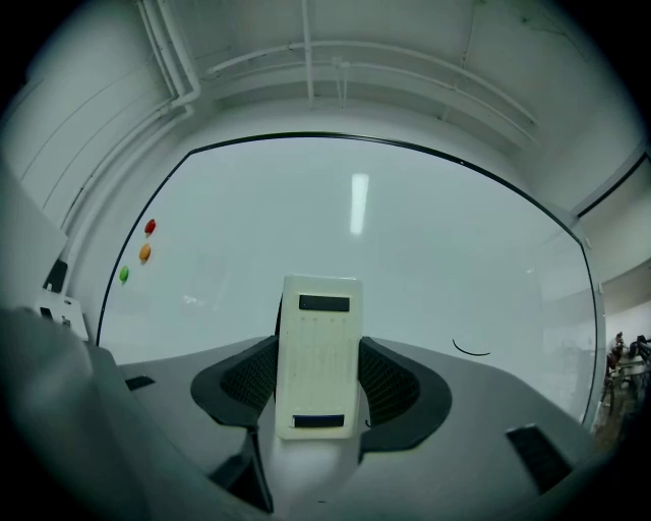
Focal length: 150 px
- Would the white eraser be more than 0.1 metres from the camera in this shot? (Y/N)
- N
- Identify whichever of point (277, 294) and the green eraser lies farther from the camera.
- I don't see the green eraser anywhere in the frame.
